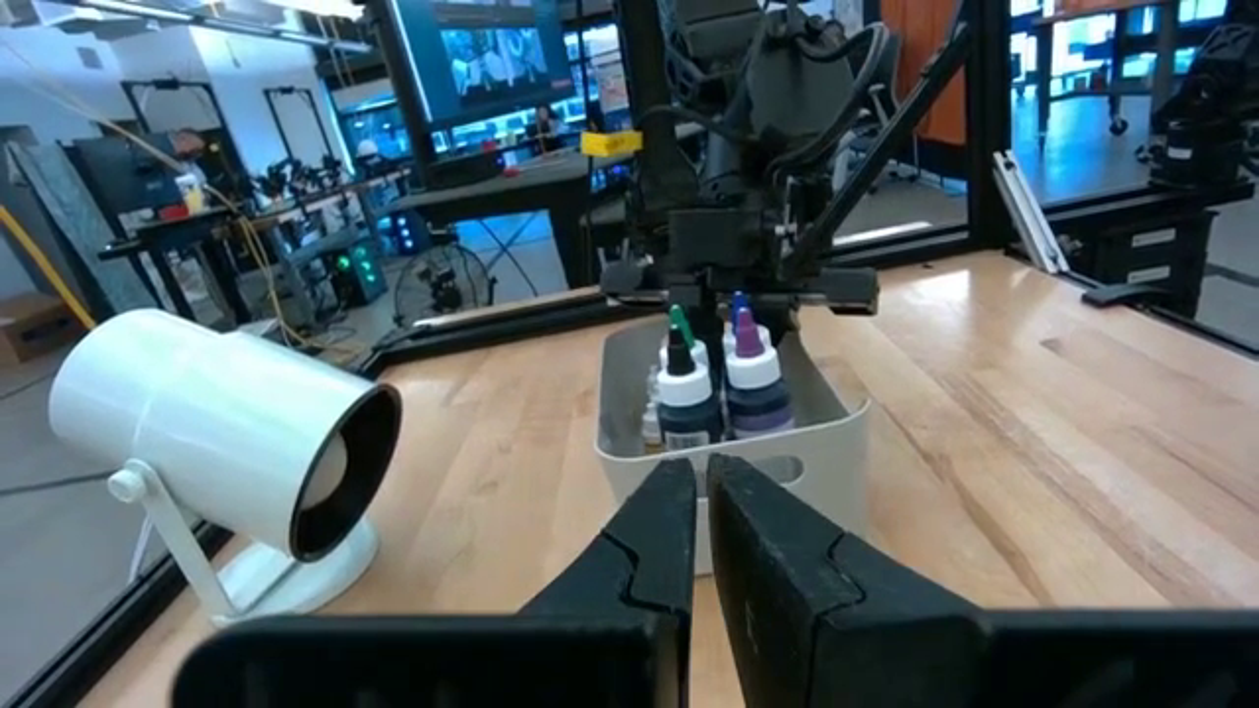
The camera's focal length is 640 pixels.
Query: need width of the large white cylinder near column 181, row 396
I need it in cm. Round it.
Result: Just about 10 cm.
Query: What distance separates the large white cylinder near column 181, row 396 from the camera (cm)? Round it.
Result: The large white cylinder near column 181, row 396 sits about 33 cm away.
